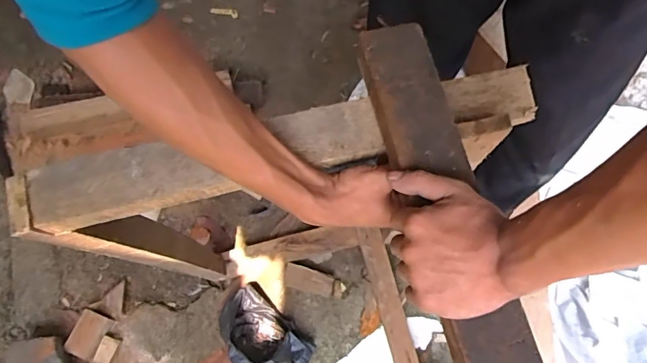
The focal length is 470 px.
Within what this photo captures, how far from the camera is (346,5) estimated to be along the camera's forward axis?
134.6cm

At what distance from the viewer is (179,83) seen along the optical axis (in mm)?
336

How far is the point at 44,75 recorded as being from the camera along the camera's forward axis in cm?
125.7

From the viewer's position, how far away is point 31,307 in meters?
1.04

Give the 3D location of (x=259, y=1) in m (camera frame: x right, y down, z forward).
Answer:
(-0.178, -0.507, 1.360)

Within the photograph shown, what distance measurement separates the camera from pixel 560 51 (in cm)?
56.6

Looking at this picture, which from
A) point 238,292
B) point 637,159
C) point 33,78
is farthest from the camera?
point 33,78

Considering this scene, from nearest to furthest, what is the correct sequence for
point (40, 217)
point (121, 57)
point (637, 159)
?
point (637, 159) < point (121, 57) < point (40, 217)

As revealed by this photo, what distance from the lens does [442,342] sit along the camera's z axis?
1054 millimetres

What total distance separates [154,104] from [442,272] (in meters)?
0.24

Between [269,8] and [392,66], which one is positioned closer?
[392,66]

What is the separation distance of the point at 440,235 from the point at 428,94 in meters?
0.14

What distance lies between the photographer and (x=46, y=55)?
4.169 ft

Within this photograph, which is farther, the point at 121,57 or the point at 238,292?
the point at 238,292

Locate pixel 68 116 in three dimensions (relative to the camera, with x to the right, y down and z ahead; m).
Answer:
(-0.583, -0.148, 1.100)

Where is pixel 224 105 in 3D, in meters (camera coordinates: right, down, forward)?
(-0.076, -0.058, 0.367)

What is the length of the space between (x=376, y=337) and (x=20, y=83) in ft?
3.62

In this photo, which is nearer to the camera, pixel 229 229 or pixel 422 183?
pixel 422 183

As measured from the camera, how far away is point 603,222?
238 mm

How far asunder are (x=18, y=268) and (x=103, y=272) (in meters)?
0.18

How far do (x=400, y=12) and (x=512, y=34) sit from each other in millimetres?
169

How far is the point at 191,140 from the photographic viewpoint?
352 millimetres

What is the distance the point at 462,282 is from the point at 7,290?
1.12 meters
